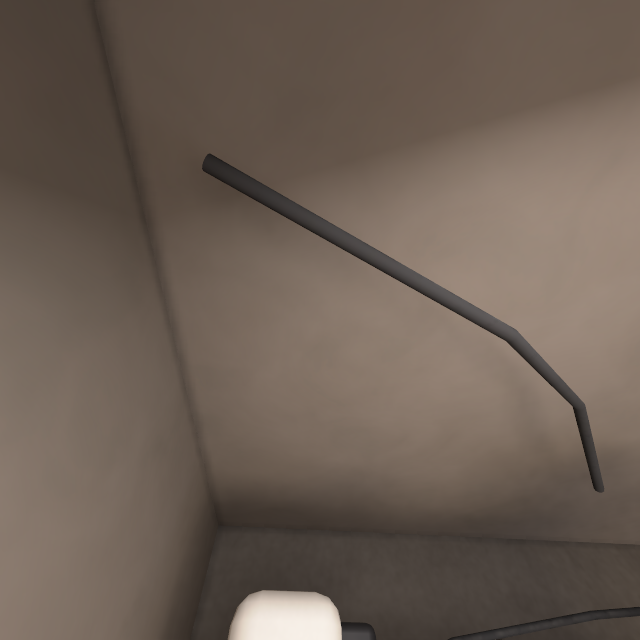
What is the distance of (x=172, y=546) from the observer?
1136 mm

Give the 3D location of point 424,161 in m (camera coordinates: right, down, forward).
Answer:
(0.242, -0.368, 0.698)

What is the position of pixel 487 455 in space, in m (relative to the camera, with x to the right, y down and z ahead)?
(0.774, 0.626, 1.391)

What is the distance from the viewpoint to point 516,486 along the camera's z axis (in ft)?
5.09

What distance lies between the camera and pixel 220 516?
1.77 metres

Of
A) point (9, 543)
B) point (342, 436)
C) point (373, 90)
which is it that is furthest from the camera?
point (342, 436)

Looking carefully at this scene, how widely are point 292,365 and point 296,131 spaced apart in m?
0.71

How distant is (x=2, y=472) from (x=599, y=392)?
168.5 cm

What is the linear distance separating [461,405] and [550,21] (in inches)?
43.38

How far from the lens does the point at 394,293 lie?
901 millimetres

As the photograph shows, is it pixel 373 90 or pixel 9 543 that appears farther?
pixel 373 90

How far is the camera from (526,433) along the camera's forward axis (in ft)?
4.24

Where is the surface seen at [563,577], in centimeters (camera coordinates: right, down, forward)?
(144.8, 153.1, 179.0)

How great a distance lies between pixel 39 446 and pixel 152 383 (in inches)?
14.73

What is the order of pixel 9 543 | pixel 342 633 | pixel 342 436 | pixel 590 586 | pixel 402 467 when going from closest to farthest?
1. pixel 9 543
2. pixel 342 633
3. pixel 342 436
4. pixel 402 467
5. pixel 590 586

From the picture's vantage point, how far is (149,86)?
622 mm

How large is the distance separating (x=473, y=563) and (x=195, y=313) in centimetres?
215.7

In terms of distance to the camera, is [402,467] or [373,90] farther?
[402,467]

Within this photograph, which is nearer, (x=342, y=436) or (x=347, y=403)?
(x=347, y=403)

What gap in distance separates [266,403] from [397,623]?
143.5 cm

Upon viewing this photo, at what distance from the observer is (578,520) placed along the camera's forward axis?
5.822 feet

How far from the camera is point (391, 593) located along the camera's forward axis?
5.438 ft

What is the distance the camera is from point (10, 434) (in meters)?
0.46
